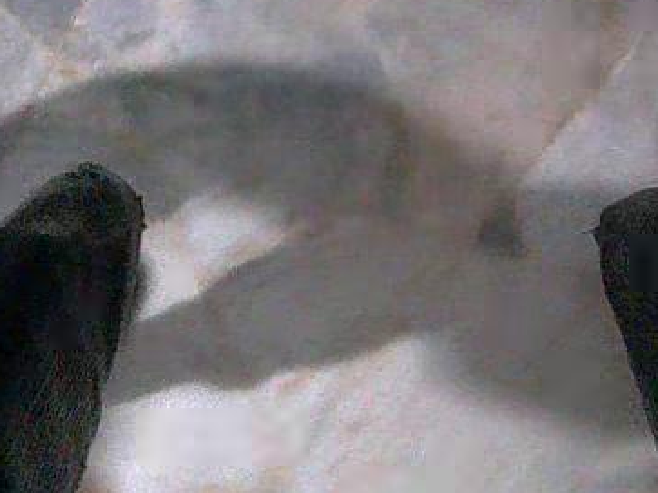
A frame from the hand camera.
Q: How far away from the viewer does the spot at (x=390, y=376) sit?
Options: 367 millimeters | 674 millimeters
A: 674 millimeters
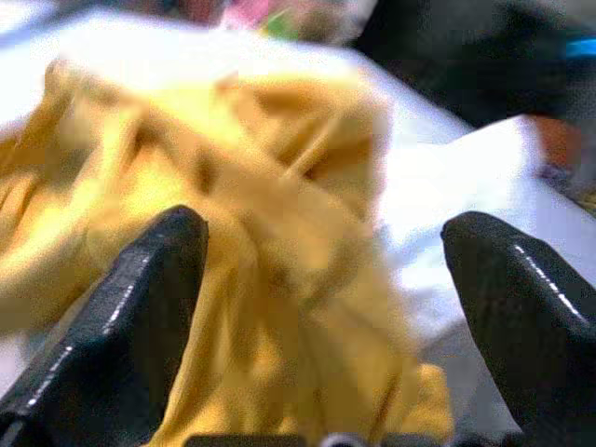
Q: How far away from the viewer does the spot at (x=163, y=168) sit?
Options: 535 millimeters | 133 millimeters | 267 millimeters
A: 133 millimeters
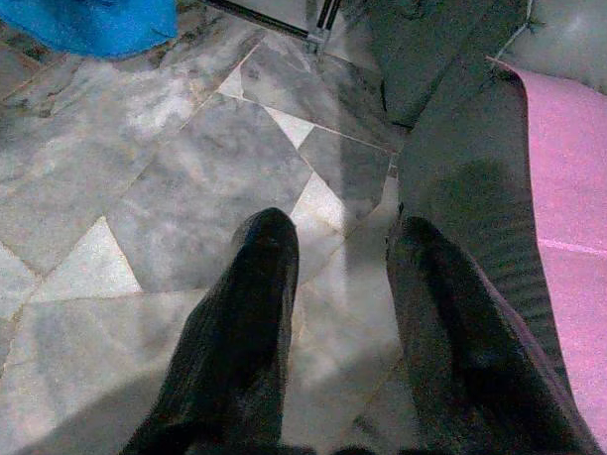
Q: How far away from the viewer does the spot at (x=603, y=149) sit?
Options: 124 millimeters | 256 millimeters | 1099 millimeters | 531 millimeters
A: 531 millimeters
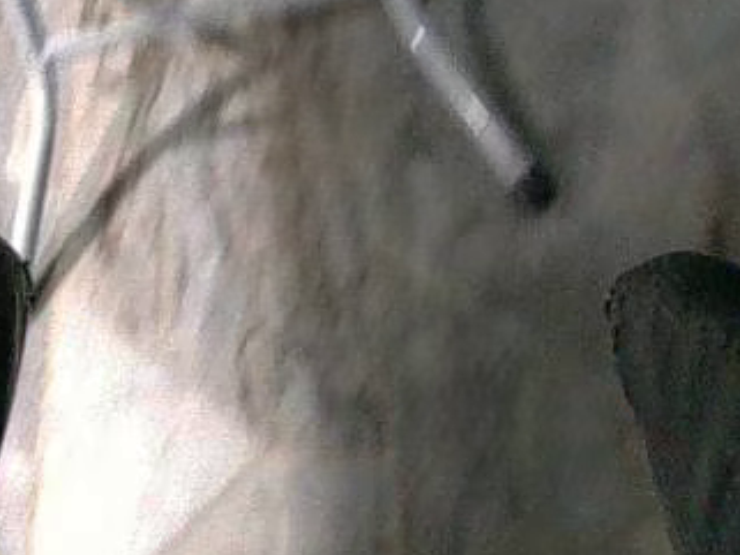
Q: How far away from the viewer does the spot at (x=556, y=208) sit?
Options: 430 millimeters | 1648 millimeters | 842 millimeters | 3227 millimeters
A: 842 millimeters
